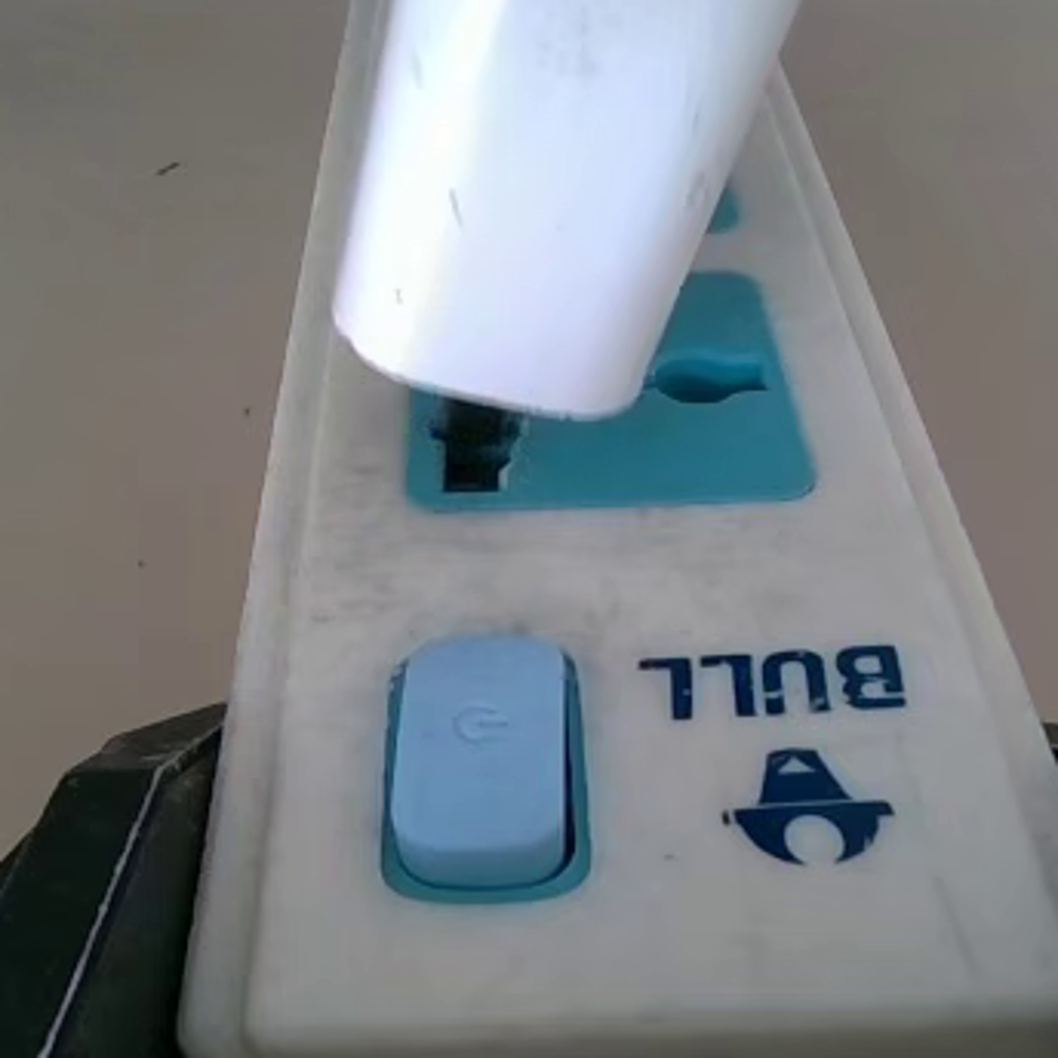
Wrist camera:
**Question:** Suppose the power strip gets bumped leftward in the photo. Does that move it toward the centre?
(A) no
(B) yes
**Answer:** (B)

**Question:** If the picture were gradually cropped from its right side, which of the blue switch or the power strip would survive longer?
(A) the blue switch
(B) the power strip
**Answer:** (A)

